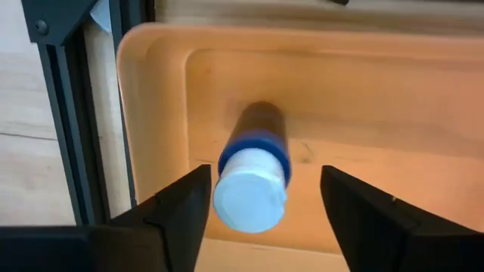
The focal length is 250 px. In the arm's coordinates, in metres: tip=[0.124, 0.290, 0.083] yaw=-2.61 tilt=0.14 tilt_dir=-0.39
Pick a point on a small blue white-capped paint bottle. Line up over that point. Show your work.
Small blue white-capped paint bottle: pixel (254, 163)
Going straight down, the gripper lands at: (266, 180)
Offset right in the image ≈ -0.004 m
Offset up in the image ≈ 0.014 m
Image right, in the arm's axes = (cos(yaw), sin(yaw)) = (cos(-2.61), sin(-2.61)) = (-0.862, -0.507)
Image up, in the arm's axes = (-sin(yaw), cos(yaw)) = (0.507, -0.862)
Move = offset right × image right + offset up × image up = -0.004 × (-0.862, -0.507) + 0.014 × (0.507, -0.862) = (0.011, -0.010) m
New position = tip + move = (0.124, 0.290) + (0.011, -0.010) = (0.135, 0.280) m
Length of the move = √(0.011² + (-0.010)²) = 0.015 m
Lined up before the move (within 0.02 m)? 0.015 < 0.02, so yes
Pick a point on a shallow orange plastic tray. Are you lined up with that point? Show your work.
Shallow orange plastic tray: pixel (376, 93)
Going straight down, the gripper lands at: (266, 180)
Offset right in the image ≈ 0.073 m
Offset up in the image ≈ 0.035 m
Image right, in the arm's axes = (cos(yaw), sin(yaw)) = (cos(-2.61), sin(-2.61)) = (-0.862, -0.507)
Image up, in the arm's axes = (-sin(yaw), cos(yaw)) = (0.507, -0.862)
Move = offset right × image right + offset up × image up = 0.073 × (-0.862, -0.507) + 0.035 × (0.507, -0.862) = (-0.045, -0.067) m
New position = tip + move = (0.124, 0.290) + (-0.045, -0.067) = (0.079, 0.223) m
Length of the move = √((-0.045)² + (-0.067)²) = 0.081 m
Lined up (within 0.02 m)? 0.081 ≥ 0.02, so no
